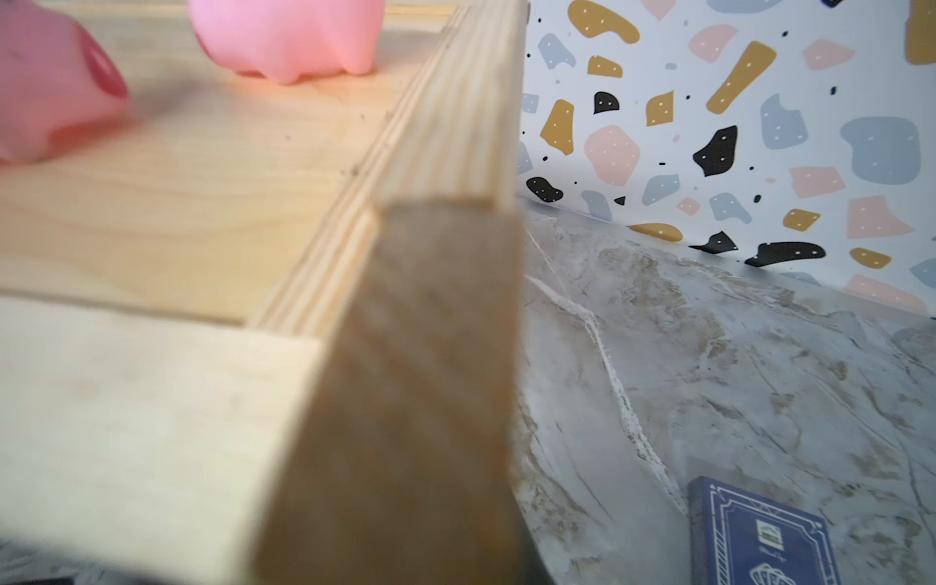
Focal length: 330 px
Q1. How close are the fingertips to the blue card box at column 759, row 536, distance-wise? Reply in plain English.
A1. Distance from the claw tips to the blue card box at column 759, row 536 is estimated at 7.5 inches.

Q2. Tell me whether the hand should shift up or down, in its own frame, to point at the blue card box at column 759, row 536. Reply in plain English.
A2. In the tool frame, pointing straight at the blue card box at column 759, row 536 requires the gripper to move down.

